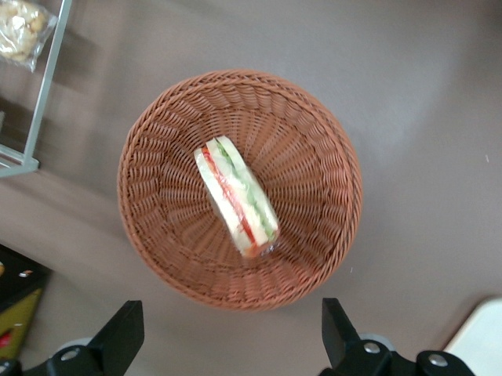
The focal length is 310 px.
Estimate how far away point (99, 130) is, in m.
0.418
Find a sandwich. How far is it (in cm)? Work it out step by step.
Pixel: (237, 197)
Endpoints: (216, 207), (258, 184)
Size in pixels = √((258 − 216)² + (207 − 184)²) = 48 px
Actual size ≈ 5.1 cm
Distance = focal length × actual size / size in pixels = 310 × 5.1 / 48 = 32.9 cm
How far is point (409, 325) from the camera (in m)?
0.433
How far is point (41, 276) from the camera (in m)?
0.449
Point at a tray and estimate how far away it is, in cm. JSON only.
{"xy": [482, 341], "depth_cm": 42.4}
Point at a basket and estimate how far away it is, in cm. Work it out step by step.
Pixel: (158, 141)
Endpoints: (152, 102), (327, 277)
Size in pixels = √((327 − 152)² + (277 − 102)²) = 247 px
Actual size ≈ 29.3 cm
Distance = focal length × actual size / size in pixels = 310 × 29.3 / 247 = 36.8 cm
